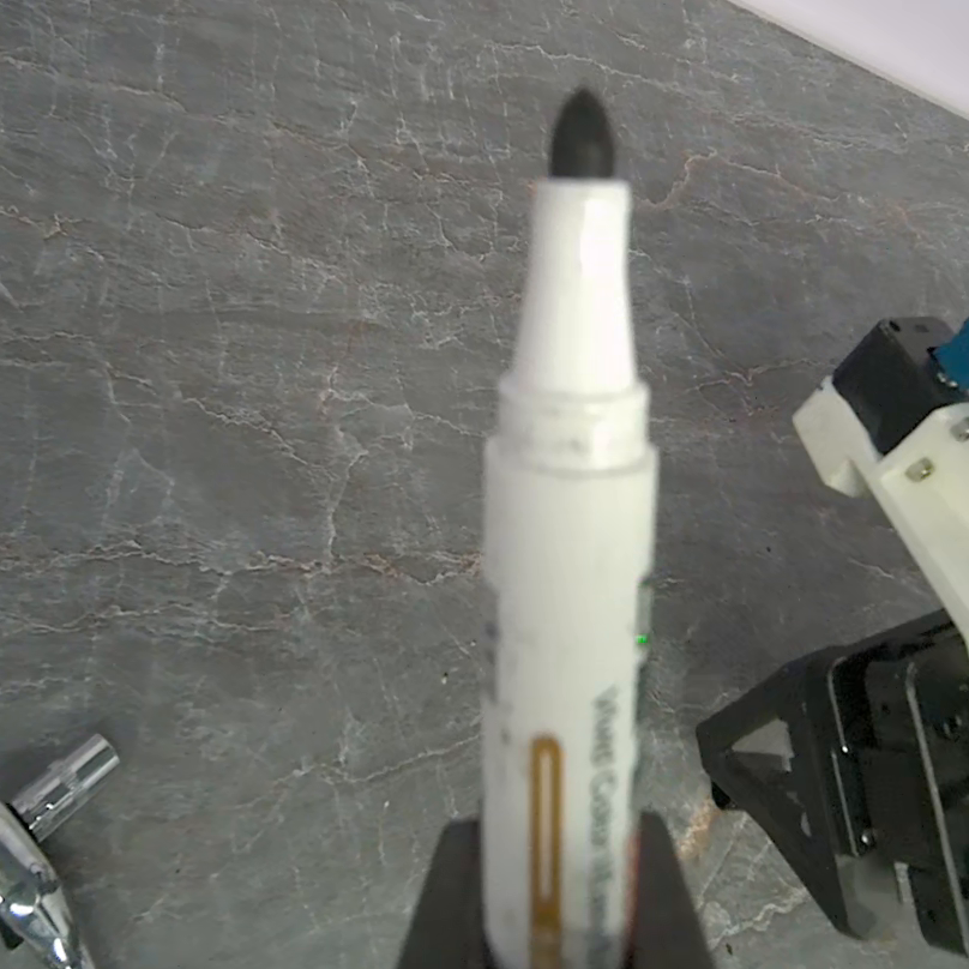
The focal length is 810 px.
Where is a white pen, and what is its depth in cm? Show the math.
Position in the image: (570, 455)
Endpoints: (494, 615), (646, 617)
Span in pixels = √((646 − 494)² + (617 − 615)²) = 152 px
Real span ≈ 1.1 cm
Distance = focal length × real span / span in pixels = 810 × 1.1 / 152 = 5.9 cm
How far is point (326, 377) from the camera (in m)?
0.30
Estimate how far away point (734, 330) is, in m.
0.39
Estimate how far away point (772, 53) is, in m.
0.49
